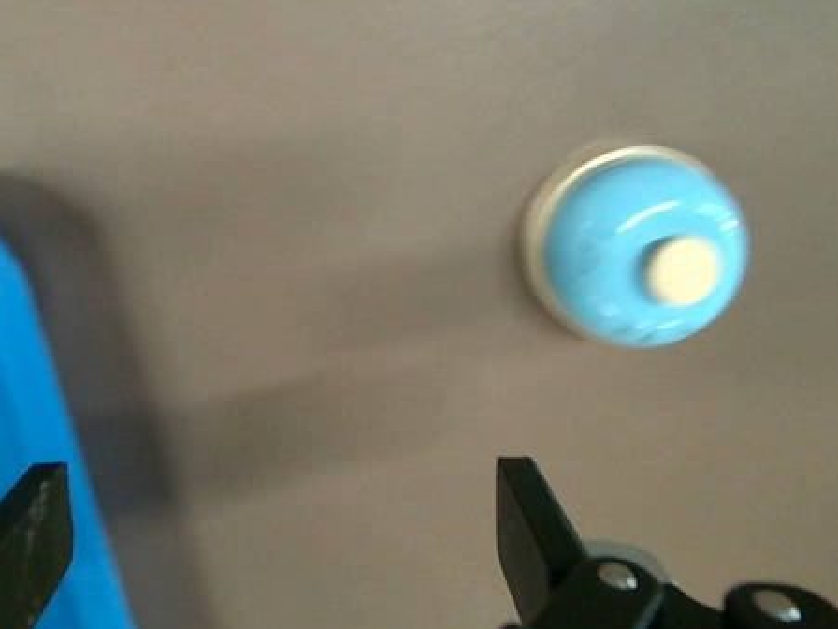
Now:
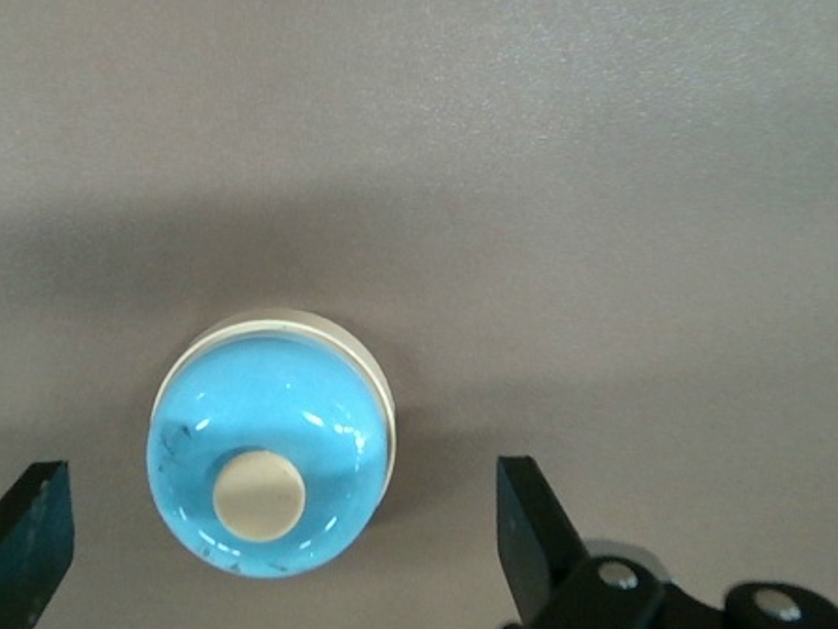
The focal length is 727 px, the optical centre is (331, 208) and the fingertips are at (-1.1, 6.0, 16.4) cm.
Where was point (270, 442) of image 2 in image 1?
[683, 230]
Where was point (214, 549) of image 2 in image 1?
[640, 323]
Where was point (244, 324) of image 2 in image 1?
[598, 158]
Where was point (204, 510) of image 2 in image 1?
[634, 293]
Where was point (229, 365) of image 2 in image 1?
[617, 185]
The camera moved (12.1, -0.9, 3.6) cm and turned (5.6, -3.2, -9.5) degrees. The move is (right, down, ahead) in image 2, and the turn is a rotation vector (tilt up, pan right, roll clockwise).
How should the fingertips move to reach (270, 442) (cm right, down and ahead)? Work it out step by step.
In image 1: (683, 230)
Lens distortion: small
Corrected for the turn = (683, 230) rotated by (-5.6, 3.2, 9.5) degrees = (724, 367)
Parallax in x = 724 - 270 = 454 px
Pixels from centre = 724 - 331 = 393 px
Depth = (focal length * move right - pixels from centre * move ahead) / parallax = (727 * 12.1 - 393 * 3.6) / 454 = (8796.7 - 1414.8) / 454 = 7381.9 / 454 = 16.3 cm
Right of the camera = (x - centre x) * depth / focal length = (270 - 331) * 16.3 / 727 = -1.4 cm
Down from the camera = (y - centre y) * depth / focal length = (442 - 208) * 16.3 / 727 = 5.2 cm
From the fingertips = (right, down, depth) - fingertips = (-1.4, 5.2, 16.3) - (-1.1, 6.0, 16.4) = (-0.3, -0.8, -0.1) cm
Between the fingers? yes
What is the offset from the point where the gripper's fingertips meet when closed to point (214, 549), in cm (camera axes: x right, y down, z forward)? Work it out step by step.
In image 1: (640, 323)
Lens distortion: small
Corrected for the turn = (640, 323) rotated by (-5.6, 3.2, 9.5) degrees = (667, 457)
Parallax in x = 667 - 214 = 453 px
Pixels from centre = 667 - 331 = 336 px
Depth = (focal length * move right - pixels from centre * move ahead) / parallax = (727 * 12.1 - 336 * 3.6) / 453 = (8796.7 - 1209.6) / 453 = 7587.1 / 453 = 16.7 cm
Right of the camera = (x - centre x) * depth / focal length = (214 - 331) * 16.7 / 727 = -2.7 cm
Down from the camera = (y - centre y) * depth / focal length = (549 - 208) * 16.7 / 727 = 7.8 cm
From the fingertips = (right, down, depth) - fingertips = (-2.7, 7.8, 16.7) - (-1.1, 6.0, 16.4) = (-1.6, 1.8, 0.3) cm
Between the fingers? no
